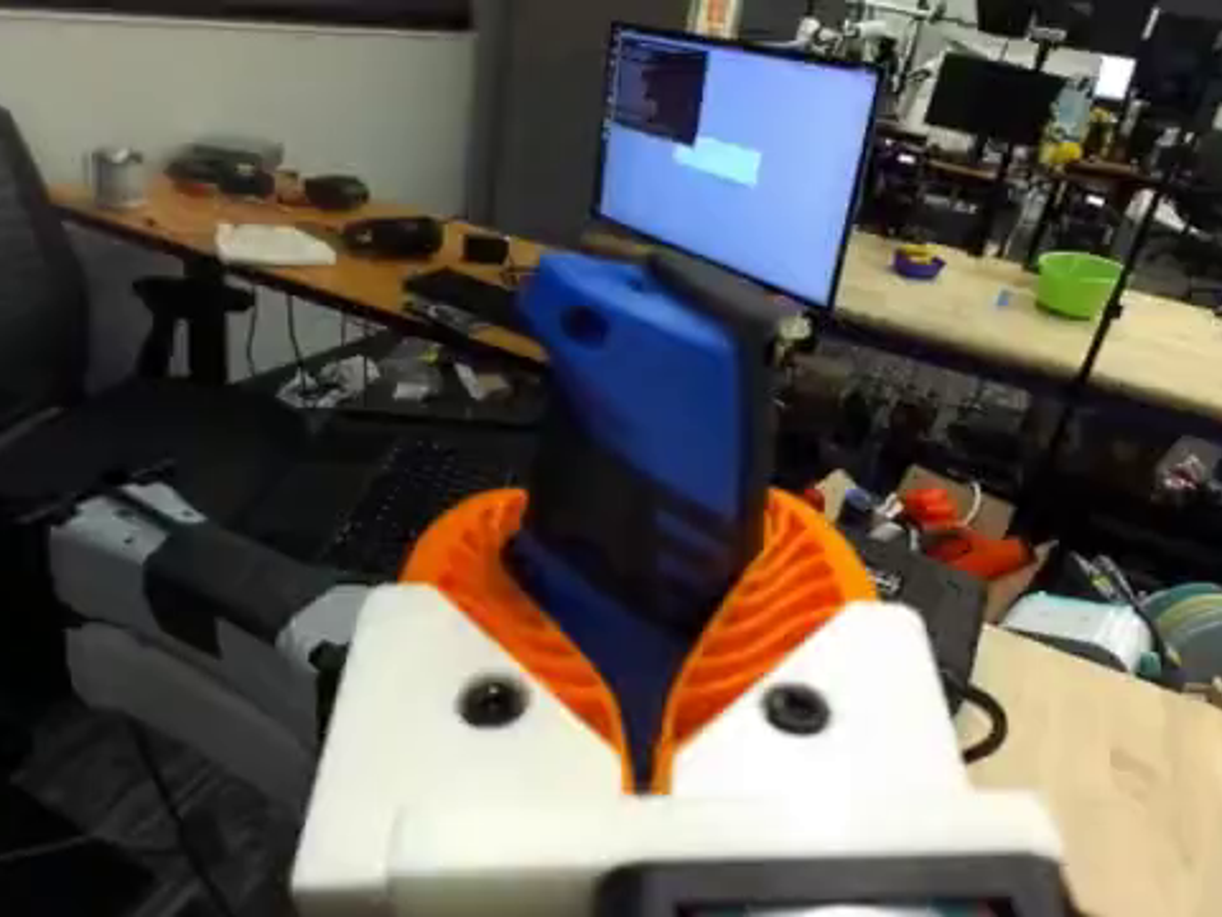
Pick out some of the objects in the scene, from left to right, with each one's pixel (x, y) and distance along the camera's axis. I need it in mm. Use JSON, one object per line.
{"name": "metal cup", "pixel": [118, 177], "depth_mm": 1821}
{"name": "white paper", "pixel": [273, 245], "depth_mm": 1779}
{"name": "black keyboard", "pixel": [418, 480], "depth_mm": 923}
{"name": "computer monitor", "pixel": [742, 159], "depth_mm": 1490}
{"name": "computer monitor", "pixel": [973, 95], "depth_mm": 4750}
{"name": "green bowl", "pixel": [1078, 286], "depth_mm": 2339}
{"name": "computer monitor", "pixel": [1113, 80], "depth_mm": 5052}

